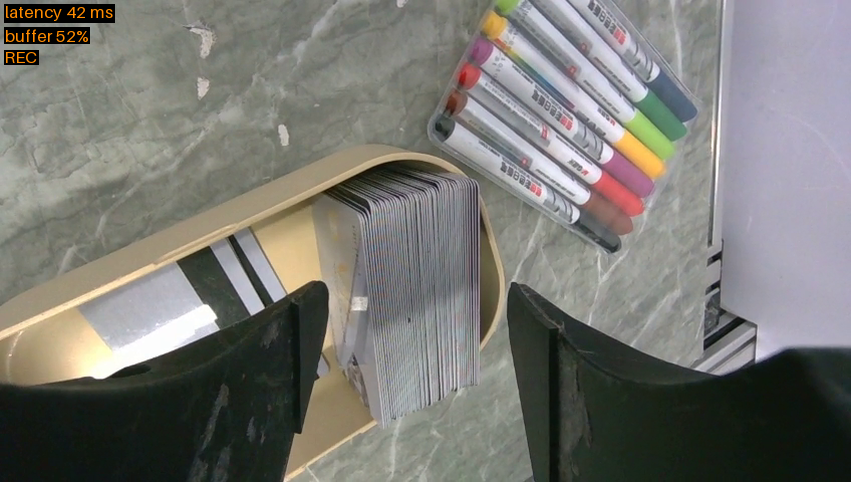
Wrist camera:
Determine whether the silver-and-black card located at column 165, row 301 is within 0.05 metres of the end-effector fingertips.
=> No.
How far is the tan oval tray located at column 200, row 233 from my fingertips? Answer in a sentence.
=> The distance separating the tan oval tray located at column 200, row 233 from the fingertips is 0.072 metres.
